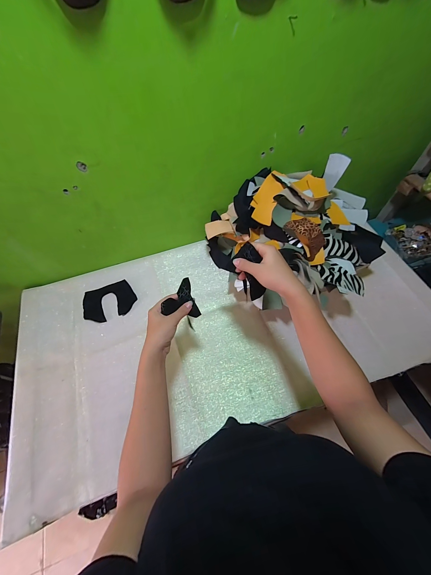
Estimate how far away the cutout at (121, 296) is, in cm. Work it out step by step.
Edge pixels: (83, 313), (136, 295)
Physical span: about 17.5 cm
Span in the image = sqrt((136 - 83)^2 + (313 - 295)^2) = 56 px
Focal length: about 230 px
Depth = focal length * physical span / span in the image = 230 * 17.5 / 56 = 71.9 cm
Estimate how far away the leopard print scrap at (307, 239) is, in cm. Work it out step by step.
Edge pixels: (284, 224), (314, 260)
Physical span: about 11.3 cm
Span in the image = sqrt((314 - 284)^2 + (260 - 224)^2) = 47 px
Depth = focal length * physical span / span in the image = 230 * 11.3 / 47 = 55.3 cm
